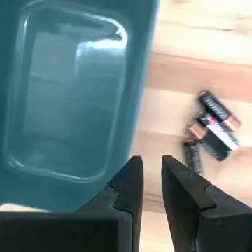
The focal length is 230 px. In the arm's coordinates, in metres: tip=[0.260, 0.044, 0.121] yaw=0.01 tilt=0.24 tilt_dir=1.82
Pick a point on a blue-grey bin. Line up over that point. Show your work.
Blue-grey bin: pixel (70, 105)
Going straight down, the gripper lands at: (145, 130)
Gap right in the image ≈ -0.076 m
Gap up in the image ≈ 0.026 m
Image right, in the arm's axes = (cos(yaw), sin(yaw)) = (cos(0.01), sin(0.01)) = (1.000, 0.010)
Image up, in the arm's axes = (-sin(yaw), cos(yaw)) = (-0.010, 1.000)
Move = gap right × image right + gap up × image up = -0.076 × (1.000, 0.010) + 0.026 × (-0.010, 1.000) = (-0.076, 0.025) m
Target = tip + move = (0.260, 0.044) + (-0.076, 0.025) = (0.184, 0.069) m
Distance to move = √((-0.076)² + 0.025²) = 0.080 m
Lined up already (within 0.02 m)? 0.080 ≥ 0.02, so no
